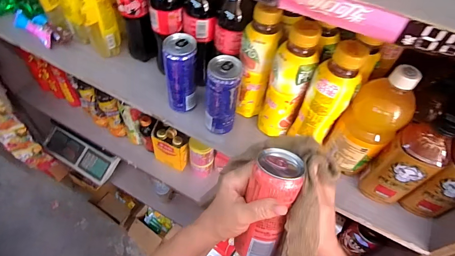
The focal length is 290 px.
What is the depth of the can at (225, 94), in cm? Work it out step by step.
Edges: (227, 55), (214, 134)
Actual span ~ 13.9 cm
Span in pixels = sqrt((227 - 214)**2 + (134 - 55)**2) = 80 px
Depth = focal length * actual span / span in pixels = 290 * 13.9 / 80 = 50.4 cm
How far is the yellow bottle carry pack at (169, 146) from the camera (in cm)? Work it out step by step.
Edges: (157, 120), (182, 170)
Actual span ~ 15.8 cm
Span in pixels = sqrt((182 - 157)**2 + (170 - 120)**2) = 56 px
Depth = focal length * actual span / span in pixels = 290 * 15.8 / 56 = 81.8 cm
